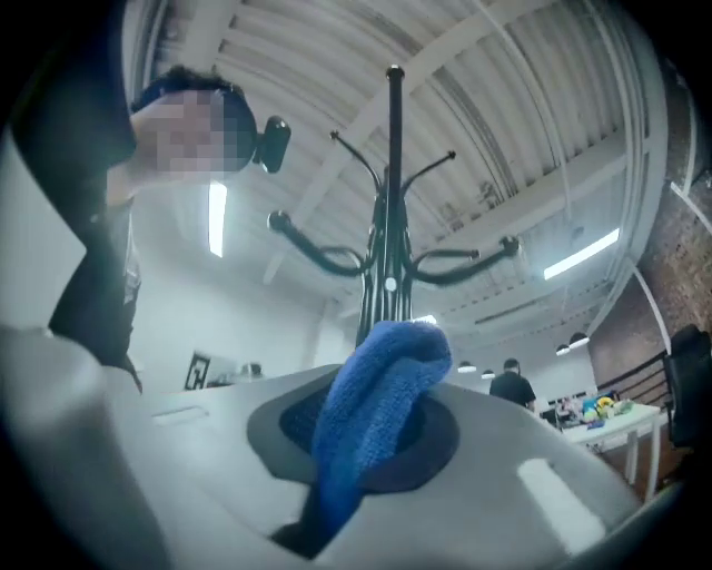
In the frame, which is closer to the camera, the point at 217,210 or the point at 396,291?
the point at 396,291

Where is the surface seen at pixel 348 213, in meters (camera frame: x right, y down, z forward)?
(-0.107, -0.772, 1.817)

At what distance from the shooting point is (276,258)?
2.102m

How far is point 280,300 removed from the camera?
2641 mm

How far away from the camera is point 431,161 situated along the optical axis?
1251mm

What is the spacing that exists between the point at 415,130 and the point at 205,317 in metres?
3.156

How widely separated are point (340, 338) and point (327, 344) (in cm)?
32.3

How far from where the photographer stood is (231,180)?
1491mm

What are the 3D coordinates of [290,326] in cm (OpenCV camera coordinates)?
(-111.5, 74.7, 263.1)

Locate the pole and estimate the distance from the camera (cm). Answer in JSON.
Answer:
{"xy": [392, 168], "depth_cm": 15.4}

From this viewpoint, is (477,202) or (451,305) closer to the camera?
(477,202)

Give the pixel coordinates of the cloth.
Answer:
[384, 390]

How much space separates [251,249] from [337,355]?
2.376m

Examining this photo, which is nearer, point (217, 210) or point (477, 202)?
point (217, 210)

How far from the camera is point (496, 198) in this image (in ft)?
4.437

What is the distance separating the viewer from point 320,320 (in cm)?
301.4

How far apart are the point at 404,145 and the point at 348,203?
31.36 inches

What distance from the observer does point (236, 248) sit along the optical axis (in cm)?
239.4

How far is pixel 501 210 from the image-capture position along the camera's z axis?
4.436 ft
